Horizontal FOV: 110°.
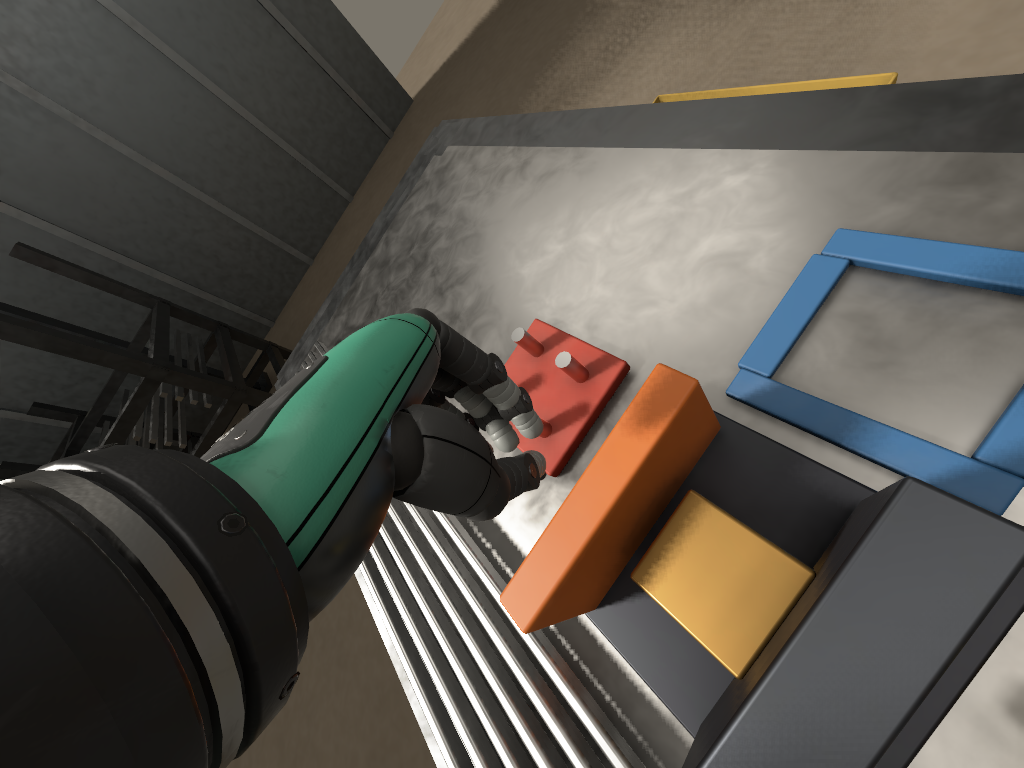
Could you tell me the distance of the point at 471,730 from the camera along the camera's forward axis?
14.01 inches

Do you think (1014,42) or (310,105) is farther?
(310,105)

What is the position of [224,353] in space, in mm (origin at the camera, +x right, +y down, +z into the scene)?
(-1773, -188, 2224)

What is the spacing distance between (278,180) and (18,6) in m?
1.383

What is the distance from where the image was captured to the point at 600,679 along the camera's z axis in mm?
338

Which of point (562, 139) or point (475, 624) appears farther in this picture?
point (562, 139)

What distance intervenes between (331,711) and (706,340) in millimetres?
2039

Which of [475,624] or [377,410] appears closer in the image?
[377,410]

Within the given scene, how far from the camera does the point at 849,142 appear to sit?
0.375m

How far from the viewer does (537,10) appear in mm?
2631

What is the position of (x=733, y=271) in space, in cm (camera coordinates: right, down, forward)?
(24.4, -12.4, 39.7)

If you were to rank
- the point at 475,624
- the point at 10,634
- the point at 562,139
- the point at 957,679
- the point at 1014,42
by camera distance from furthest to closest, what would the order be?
1. the point at 1014,42
2. the point at 562,139
3. the point at 475,624
4. the point at 957,679
5. the point at 10,634

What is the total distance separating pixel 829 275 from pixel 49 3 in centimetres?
409.7

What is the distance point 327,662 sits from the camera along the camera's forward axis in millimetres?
1610

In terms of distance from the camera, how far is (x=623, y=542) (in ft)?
0.925

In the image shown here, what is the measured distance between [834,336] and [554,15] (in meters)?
3.265

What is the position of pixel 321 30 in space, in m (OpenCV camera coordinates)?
(-1.514, -2.810, 2.867)

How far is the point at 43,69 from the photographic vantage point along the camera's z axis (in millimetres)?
2198

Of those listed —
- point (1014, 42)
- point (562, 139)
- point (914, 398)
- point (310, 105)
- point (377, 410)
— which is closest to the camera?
point (377, 410)

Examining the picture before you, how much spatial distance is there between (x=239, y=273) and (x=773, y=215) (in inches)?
157.61

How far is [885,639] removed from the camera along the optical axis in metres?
0.150

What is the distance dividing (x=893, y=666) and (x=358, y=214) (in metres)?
3.858

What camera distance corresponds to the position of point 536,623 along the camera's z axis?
23.7cm
